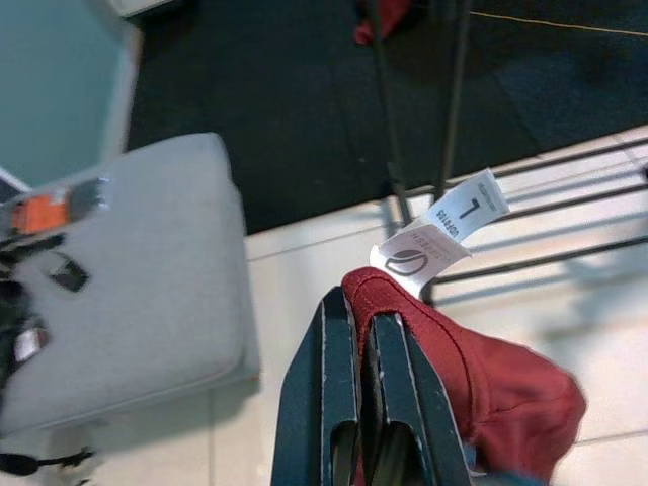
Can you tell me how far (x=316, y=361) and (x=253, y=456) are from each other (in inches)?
34.55

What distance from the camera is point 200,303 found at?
649 mm

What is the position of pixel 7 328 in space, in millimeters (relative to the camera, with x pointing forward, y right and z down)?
(657, -514, 141)

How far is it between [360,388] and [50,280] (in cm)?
83.6

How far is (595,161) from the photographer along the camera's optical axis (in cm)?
98.5

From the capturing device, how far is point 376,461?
73mm

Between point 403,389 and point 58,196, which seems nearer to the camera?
point 403,389

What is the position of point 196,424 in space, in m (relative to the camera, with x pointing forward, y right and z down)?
(0.893, -0.286, 0.400)

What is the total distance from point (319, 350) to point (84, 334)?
71.7cm

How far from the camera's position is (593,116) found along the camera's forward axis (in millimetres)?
1048

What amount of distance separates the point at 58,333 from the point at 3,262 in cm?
20.5

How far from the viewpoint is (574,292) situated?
2.774 feet

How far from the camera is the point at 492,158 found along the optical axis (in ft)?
3.48

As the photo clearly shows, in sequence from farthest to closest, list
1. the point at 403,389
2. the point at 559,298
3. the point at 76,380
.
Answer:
the point at 559,298
the point at 76,380
the point at 403,389

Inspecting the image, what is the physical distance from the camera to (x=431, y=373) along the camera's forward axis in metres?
0.08

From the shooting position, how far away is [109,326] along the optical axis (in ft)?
2.17

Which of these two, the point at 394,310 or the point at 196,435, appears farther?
the point at 196,435

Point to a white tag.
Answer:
(441, 224)
